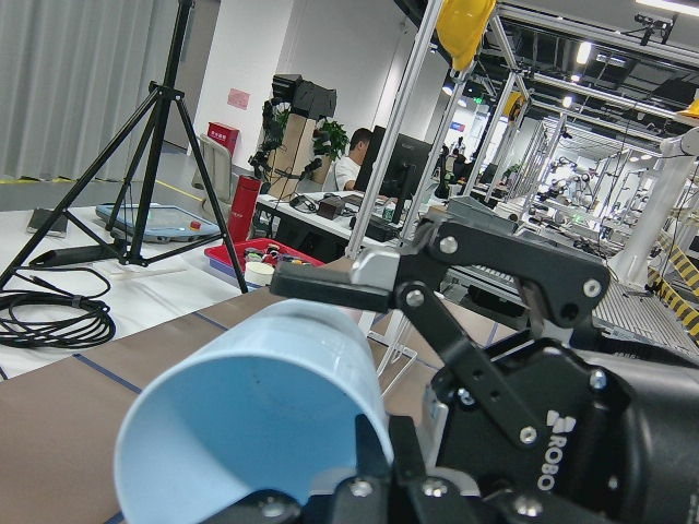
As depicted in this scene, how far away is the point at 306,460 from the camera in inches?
7.50

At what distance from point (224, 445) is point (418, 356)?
876 mm

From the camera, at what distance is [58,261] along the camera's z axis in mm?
1062

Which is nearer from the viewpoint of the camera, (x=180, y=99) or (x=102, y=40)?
(x=180, y=99)

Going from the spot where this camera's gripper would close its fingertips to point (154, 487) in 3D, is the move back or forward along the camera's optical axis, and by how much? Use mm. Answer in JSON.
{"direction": "back", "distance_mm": 19}

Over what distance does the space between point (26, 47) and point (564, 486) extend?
4.21m

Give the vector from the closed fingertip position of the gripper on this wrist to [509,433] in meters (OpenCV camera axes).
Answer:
(0.039, -0.002, 0.004)

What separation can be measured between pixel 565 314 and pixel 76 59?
4416 millimetres

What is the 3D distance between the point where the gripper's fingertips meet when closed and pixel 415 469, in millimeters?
37

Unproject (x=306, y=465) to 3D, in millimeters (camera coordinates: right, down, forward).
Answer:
(-17, 75, 189)

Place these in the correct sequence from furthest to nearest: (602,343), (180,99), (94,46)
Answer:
(94,46) → (180,99) → (602,343)

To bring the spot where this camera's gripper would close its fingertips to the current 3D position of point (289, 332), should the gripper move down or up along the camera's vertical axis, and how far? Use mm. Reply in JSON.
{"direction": "up", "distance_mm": 36}

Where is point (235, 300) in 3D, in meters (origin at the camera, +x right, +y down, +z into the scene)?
(-0.230, 0.072, 0.998)

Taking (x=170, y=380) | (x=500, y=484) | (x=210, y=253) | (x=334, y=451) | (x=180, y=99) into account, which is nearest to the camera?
(x=170, y=380)

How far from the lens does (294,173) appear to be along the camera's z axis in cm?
236.4

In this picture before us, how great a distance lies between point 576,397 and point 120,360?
663 mm

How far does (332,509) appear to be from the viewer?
10.7 centimetres

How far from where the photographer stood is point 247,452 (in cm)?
18.2

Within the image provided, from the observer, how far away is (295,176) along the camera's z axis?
2375 millimetres

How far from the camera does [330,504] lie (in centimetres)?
11.0

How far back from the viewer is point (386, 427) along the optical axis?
0.14m

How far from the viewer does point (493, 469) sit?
0.17m

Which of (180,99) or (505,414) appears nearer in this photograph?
(505,414)

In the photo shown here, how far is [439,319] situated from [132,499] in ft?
0.33

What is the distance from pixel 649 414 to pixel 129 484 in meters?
0.15

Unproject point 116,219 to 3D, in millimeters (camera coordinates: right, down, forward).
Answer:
(-617, -116, 1325)

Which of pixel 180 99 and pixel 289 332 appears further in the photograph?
pixel 180 99
